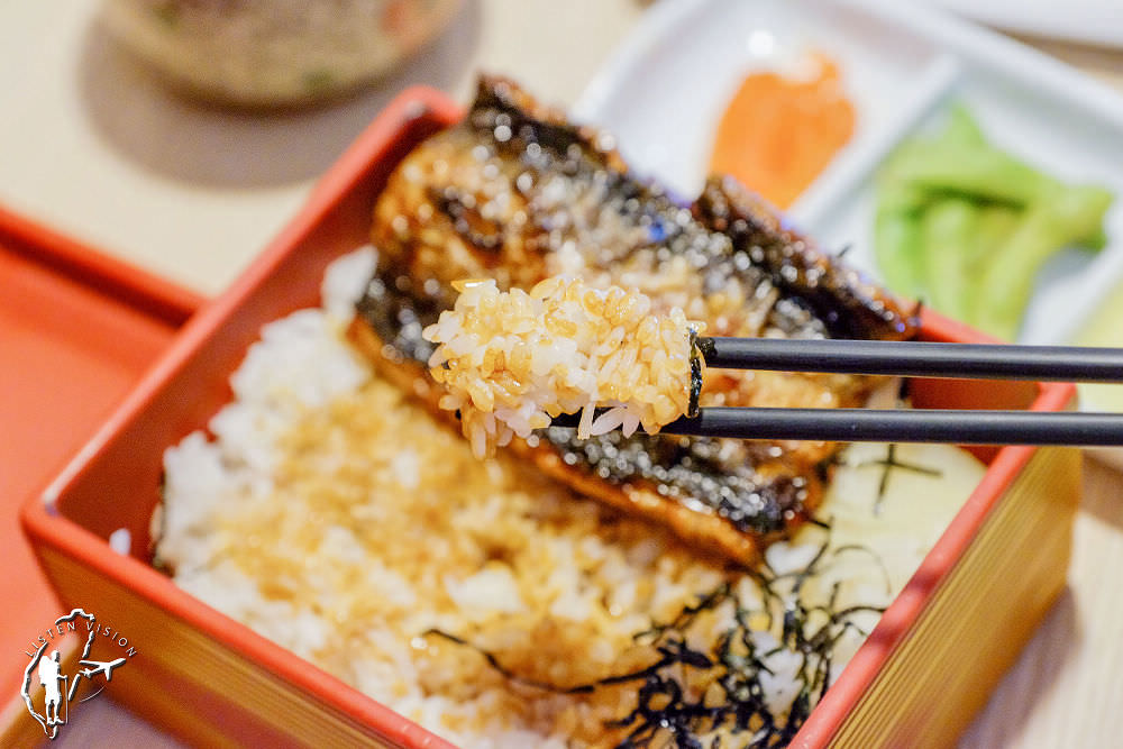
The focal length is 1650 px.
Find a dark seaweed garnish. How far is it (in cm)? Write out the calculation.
Position in the image: (695, 373)
Endpoints: (693, 418), (696, 328)
Apparent size = √((696 − 693)² + (418 − 328)²) = 90 px
Real size ≈ 1.5 cm
Distance = focal length × real size ÷ apparent size = 1650 × 1.5 ÷ 90 = 27.5 cm
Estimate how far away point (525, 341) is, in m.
0.28
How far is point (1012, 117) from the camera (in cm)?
46.3
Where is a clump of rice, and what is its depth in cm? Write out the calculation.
Position in the image: (559, 359)
Endpoints: (429, 359), (696, 355)
Apparent size = √((696 − 429)² + (359 − 355)²) = 267 px
Real size ≈ 4.6 cm
Distance = focal length × real size ÷ apparent size = 1650 × 4.6 ÷ 267 = 28.4 cm
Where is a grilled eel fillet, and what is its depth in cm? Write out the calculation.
Position in the image: (651, 247)
Endpoints: (404, 162), (836, 445)
Apparent size = √((836 − 404)² + (445 − 162)²) = 516 px
Real size ≈ 11.2 cm
Distance = focal length × real size ÷ apparent size = 1650 × 11.2 ÷ 516 = 35.8 cm
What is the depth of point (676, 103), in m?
0.49
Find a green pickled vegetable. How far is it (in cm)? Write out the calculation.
Position in the image: (975, 225)
Endpoints: (878, 204), (1101, 247)
Apparent size = √((1101 − 878)² + (247 − 204)²) = 227 px
Real size ≈ 6.0 cm
Distance = focal length × real size ÷ apparent size = 1650 × 6.0 ÷ 227 = 43.6 cm
